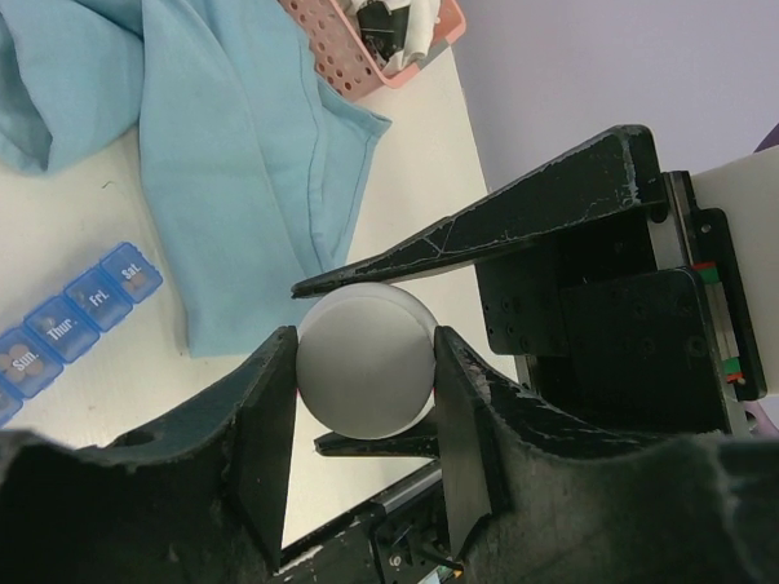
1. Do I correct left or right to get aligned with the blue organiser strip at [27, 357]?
left
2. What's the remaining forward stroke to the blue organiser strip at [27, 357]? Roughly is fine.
0.07 m
